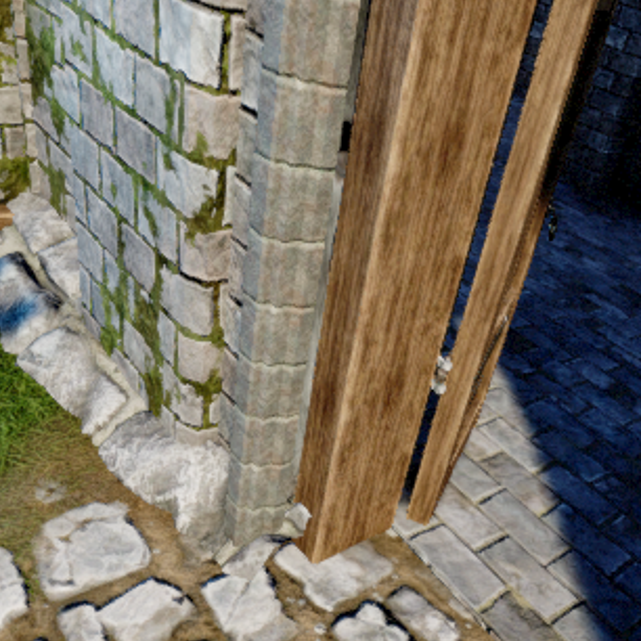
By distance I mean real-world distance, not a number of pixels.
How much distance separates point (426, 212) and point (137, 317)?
127 centimetres

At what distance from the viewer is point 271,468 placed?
6.85ft

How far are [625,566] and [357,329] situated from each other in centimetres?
151

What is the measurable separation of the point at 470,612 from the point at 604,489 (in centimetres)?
100

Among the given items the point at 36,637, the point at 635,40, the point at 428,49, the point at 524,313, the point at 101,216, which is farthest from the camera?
the point at 635,40

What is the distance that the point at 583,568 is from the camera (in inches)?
91.3

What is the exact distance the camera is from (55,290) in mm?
3381

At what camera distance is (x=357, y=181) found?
5.57 feet

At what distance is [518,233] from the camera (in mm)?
1852

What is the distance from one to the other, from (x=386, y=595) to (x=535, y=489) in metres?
0.89

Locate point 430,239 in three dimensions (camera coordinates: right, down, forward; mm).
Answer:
(301, -210, 1788)

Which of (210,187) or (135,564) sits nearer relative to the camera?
(210,187)

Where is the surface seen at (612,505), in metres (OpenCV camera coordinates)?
(1.26, 0.80, 2.65)

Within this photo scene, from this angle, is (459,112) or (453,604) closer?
(459,112)

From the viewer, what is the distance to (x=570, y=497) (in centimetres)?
266

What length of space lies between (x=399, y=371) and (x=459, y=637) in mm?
904

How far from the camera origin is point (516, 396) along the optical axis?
329 cm

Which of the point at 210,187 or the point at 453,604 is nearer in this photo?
the point at 210,187

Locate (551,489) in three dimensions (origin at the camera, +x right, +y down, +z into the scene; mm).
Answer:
(995, 725, 2699)

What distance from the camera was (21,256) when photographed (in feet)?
11.8

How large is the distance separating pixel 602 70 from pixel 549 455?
5114 mm

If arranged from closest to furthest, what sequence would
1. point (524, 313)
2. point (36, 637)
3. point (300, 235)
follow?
point (300, 235) < point (36, 637) < point (524, 313)

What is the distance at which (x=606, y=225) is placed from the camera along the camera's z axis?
6.07 m
